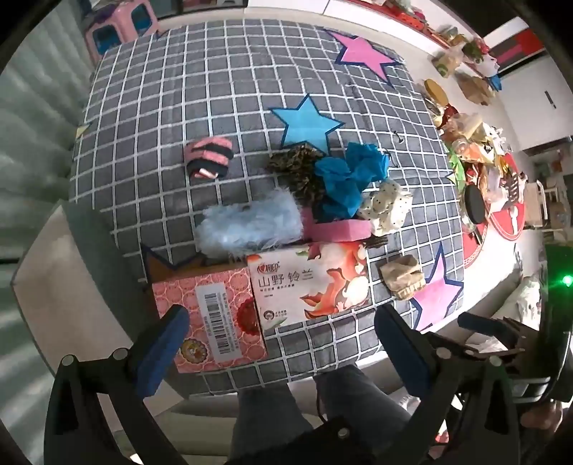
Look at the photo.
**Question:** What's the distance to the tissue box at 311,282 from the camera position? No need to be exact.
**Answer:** 306 millimeters

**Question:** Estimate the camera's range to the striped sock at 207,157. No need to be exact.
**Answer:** 301 millimeters

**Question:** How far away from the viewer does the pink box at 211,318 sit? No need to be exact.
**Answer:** 199 millimeters

